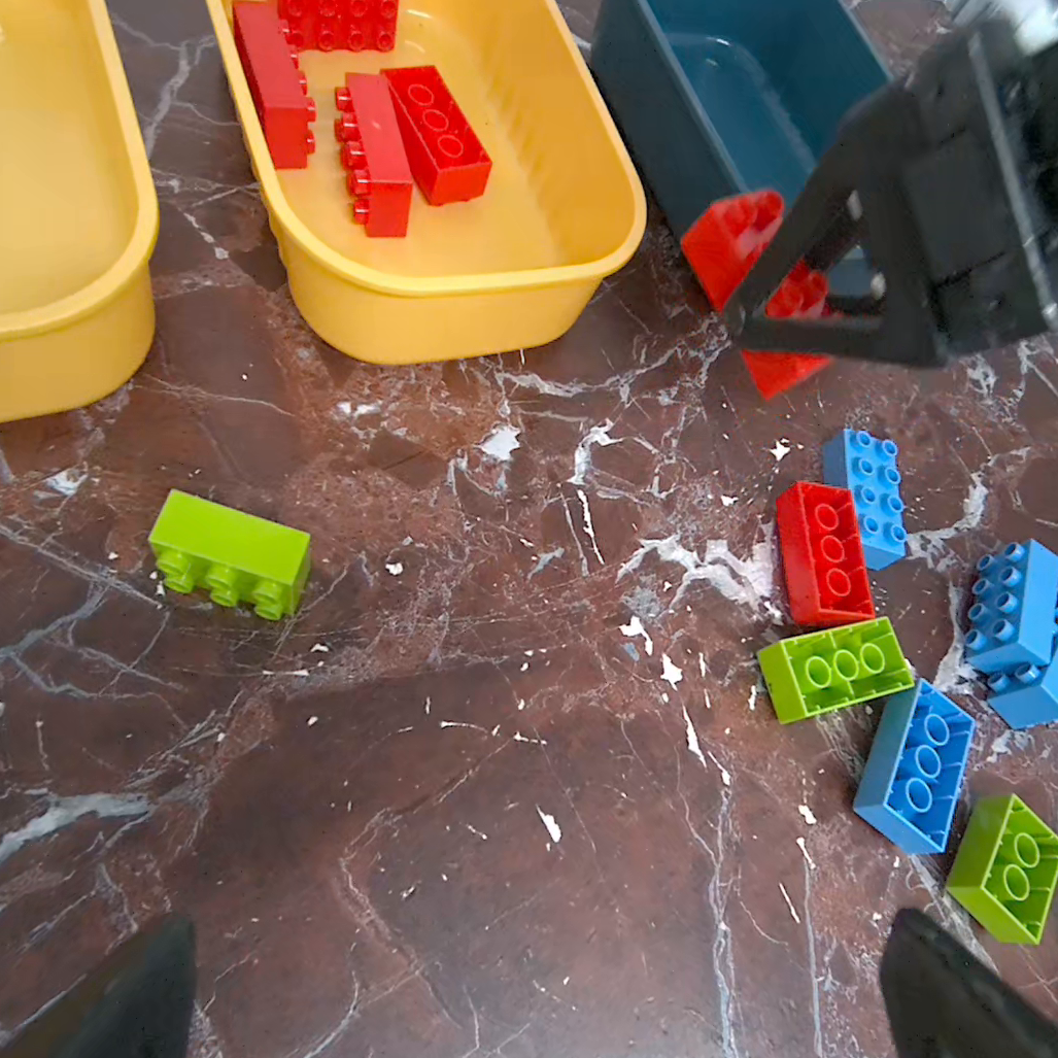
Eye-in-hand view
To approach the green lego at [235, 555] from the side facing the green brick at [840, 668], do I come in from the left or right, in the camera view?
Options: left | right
right
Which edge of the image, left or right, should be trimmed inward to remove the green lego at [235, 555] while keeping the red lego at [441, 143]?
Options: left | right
left
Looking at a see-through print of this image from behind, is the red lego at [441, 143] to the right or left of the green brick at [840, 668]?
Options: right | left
right
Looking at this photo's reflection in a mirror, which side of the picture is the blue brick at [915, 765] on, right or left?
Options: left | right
left
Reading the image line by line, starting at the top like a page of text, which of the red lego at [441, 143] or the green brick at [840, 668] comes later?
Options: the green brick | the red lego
the green brick
